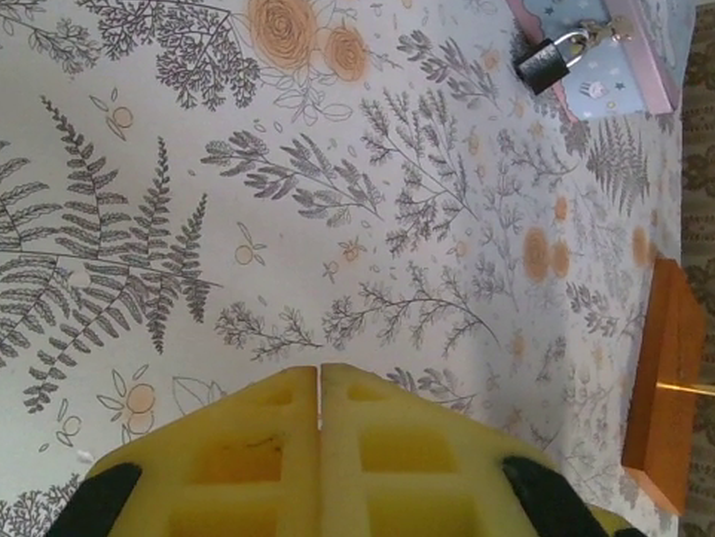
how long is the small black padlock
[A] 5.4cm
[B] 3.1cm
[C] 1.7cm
[A]
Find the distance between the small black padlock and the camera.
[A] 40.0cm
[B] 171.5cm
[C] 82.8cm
[A]
